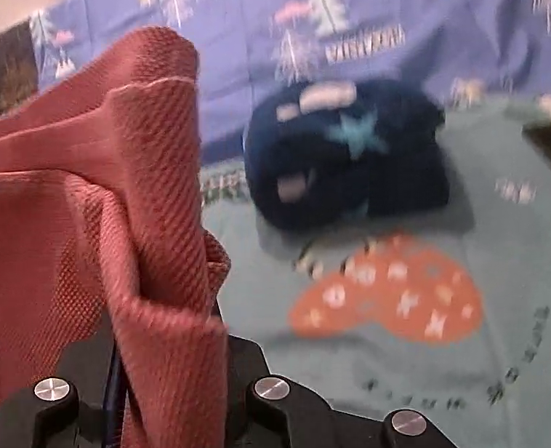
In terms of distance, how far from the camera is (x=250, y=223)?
19.00 inches

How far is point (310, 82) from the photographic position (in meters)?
0.523

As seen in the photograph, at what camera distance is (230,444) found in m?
0.073

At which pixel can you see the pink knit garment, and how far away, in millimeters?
(41, 231), 117 millimeters

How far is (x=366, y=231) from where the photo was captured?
415mm

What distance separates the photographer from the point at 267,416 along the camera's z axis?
0.079 metres

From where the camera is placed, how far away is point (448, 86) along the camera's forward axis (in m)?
0.729

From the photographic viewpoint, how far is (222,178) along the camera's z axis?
1.968ft

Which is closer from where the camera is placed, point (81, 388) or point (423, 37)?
point (81, 388)

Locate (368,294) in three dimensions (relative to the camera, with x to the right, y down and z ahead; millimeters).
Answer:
(76, 56, 352)

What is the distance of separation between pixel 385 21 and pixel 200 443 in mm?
923

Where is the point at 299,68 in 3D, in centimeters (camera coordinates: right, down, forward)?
(5.6, -30.0, 84.2)

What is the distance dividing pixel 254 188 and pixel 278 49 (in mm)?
563

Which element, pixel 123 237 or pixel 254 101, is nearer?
pixel 123 237

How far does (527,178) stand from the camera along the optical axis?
1.461 ft

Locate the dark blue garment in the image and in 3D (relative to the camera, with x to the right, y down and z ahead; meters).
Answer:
(347, 157), at (0.067, -0.059, 0.406)

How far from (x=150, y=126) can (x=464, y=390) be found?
0.264 m

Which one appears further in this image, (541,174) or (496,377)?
(541,174)

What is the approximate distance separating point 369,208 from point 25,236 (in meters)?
0.344
